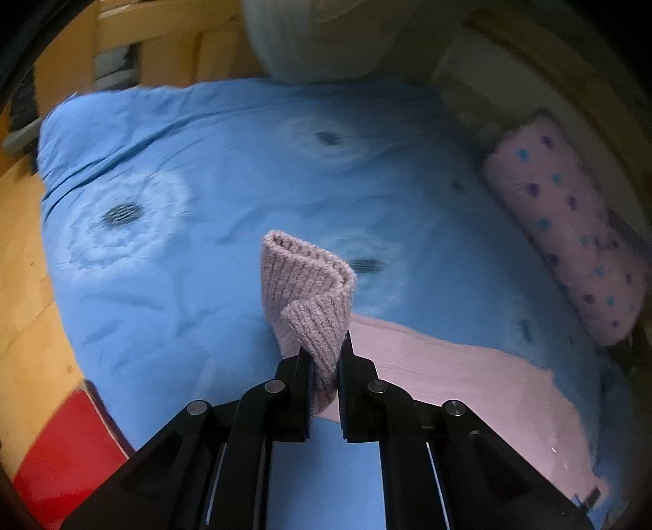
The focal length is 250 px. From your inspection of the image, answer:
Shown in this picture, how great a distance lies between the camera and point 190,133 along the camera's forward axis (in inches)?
12.57

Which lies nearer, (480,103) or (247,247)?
(247,247)

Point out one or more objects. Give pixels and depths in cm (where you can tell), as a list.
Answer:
- ribbed sleeve cuff (306, 285)
- blue bed sheet (204, 143): 31.8 cm

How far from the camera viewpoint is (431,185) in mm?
481

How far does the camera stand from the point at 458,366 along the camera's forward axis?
26.0 centimetres

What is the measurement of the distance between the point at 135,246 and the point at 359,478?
0.316 m

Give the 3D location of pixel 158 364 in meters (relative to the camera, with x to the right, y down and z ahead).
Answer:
(-0.139, 0.077, 0.164)

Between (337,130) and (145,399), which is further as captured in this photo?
(337,130)

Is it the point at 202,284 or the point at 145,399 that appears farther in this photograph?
the point at 202,284

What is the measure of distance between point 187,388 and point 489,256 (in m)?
0.528

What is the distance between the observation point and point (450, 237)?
0.401 metres

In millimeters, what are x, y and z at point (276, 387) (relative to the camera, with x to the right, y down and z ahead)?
(-15, 36, 71)

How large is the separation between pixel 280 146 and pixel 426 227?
0.274 m

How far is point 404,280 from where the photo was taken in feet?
1.011

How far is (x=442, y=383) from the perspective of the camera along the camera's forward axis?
0.244 meters

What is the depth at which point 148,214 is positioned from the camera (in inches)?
9.01

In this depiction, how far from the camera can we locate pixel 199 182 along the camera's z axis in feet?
0.916

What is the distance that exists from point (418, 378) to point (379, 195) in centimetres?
27.9
